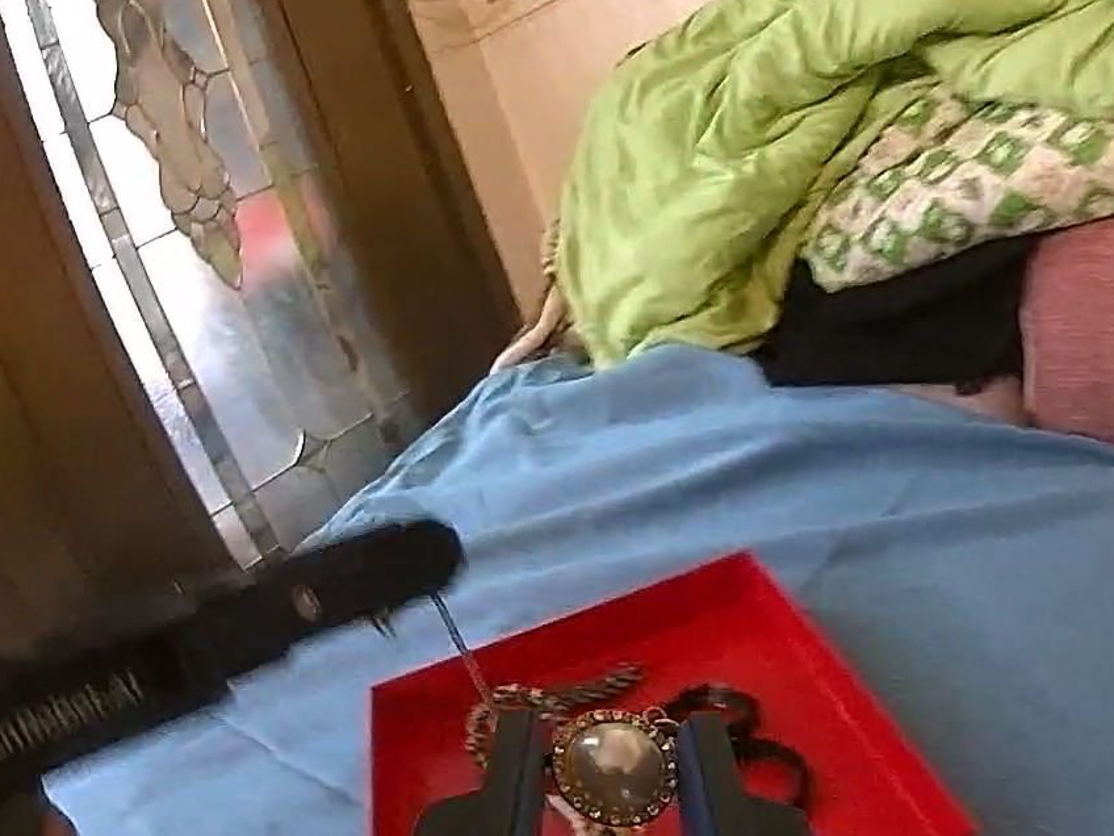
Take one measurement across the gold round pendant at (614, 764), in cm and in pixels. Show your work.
Physical span ≈ 1.8 cm
Endpoints: (614, 710), (614, 826)
Apparent span = 826 - 710 = 116 px
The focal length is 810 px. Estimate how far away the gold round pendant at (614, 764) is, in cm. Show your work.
Depth = focal length · physical span / apparent span = 810 · 1.8 / 116 = 12.6 cm
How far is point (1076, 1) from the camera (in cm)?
43.8
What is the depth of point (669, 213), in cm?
68.6
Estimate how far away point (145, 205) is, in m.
0.864
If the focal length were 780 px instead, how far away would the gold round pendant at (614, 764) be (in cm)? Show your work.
Depth = focal length · physical span / apparent span = 780 · 1.8 / 116 = 12.1 cm
